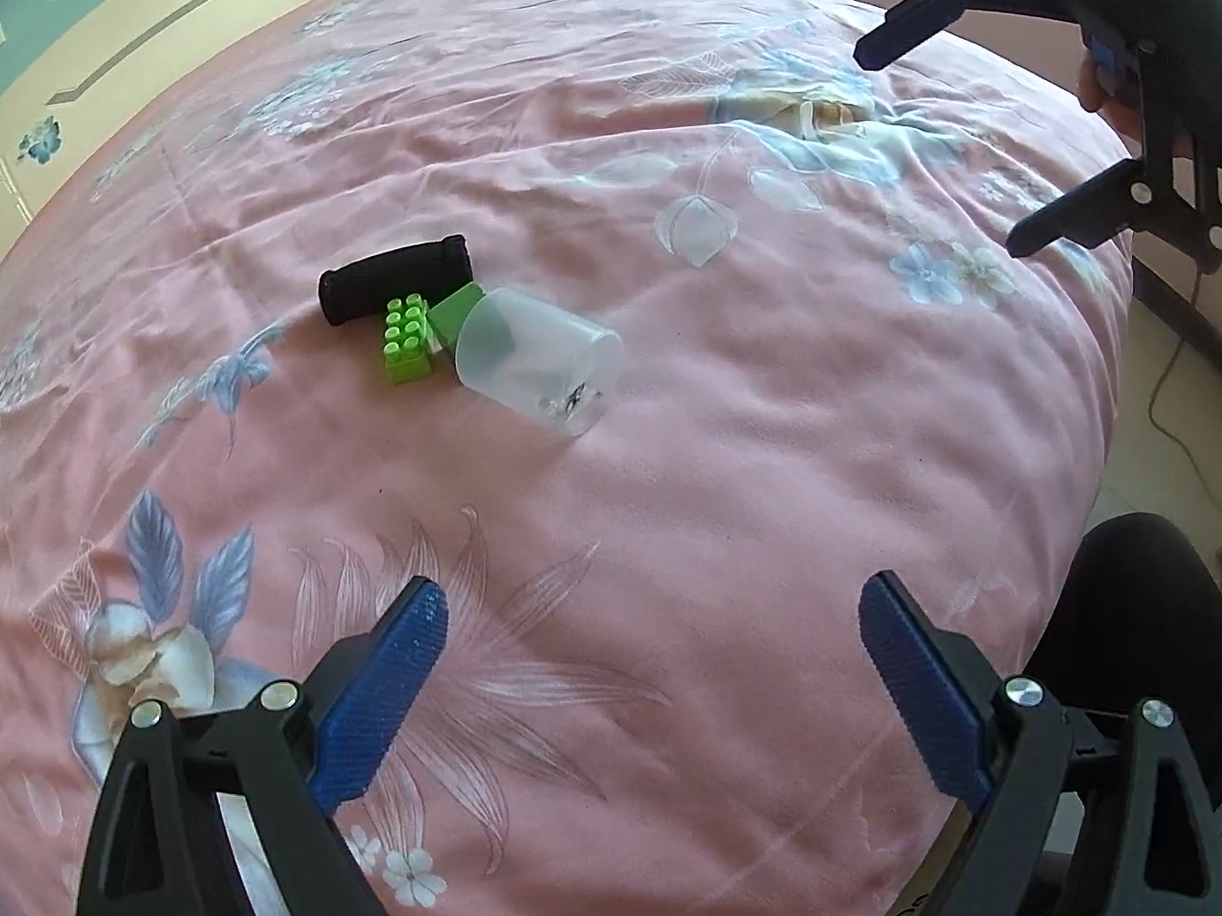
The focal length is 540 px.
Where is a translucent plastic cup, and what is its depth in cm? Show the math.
Position in the image: (539, 362)
Endpoints: (514, 411), (558, 308)
Apparent size = √((558 - 514)² + (411 - 308)²) = 112 px
Real size ≈ 4.6 cm
Depth = focal length × real size / apparent size = 540 × 4.6 / 112 = 22.2 cm
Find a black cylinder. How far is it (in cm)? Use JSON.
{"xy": [393, 278], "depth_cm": 25.1}
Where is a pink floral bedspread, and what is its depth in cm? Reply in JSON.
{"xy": [652, 483], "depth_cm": 21.1}
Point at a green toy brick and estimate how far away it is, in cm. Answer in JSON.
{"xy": [406, 337], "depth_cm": 24.6}
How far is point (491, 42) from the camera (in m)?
0.51
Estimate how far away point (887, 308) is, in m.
0.25
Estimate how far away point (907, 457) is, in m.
0.21
